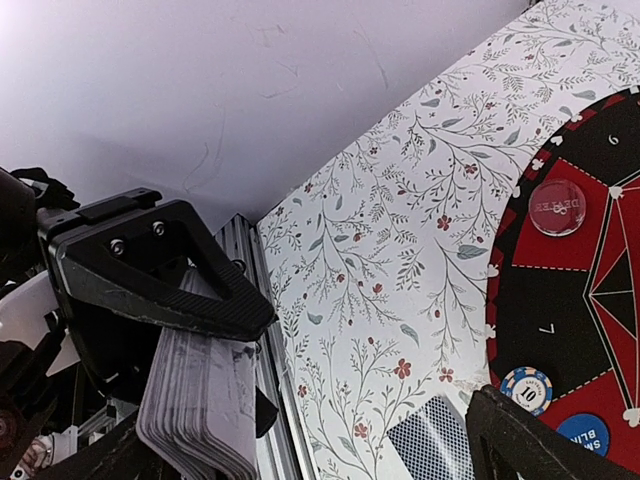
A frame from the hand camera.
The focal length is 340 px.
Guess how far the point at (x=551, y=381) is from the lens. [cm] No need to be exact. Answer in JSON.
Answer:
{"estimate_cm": 22}
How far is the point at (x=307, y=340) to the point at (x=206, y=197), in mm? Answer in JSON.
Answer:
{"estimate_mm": 349}
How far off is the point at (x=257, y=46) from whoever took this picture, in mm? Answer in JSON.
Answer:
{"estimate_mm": 450}
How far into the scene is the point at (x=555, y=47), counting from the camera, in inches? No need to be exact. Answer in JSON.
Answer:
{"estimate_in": 14}
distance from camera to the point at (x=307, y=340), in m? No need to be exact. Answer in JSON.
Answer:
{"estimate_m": 0.40}
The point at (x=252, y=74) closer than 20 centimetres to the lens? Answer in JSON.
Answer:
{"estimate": false}
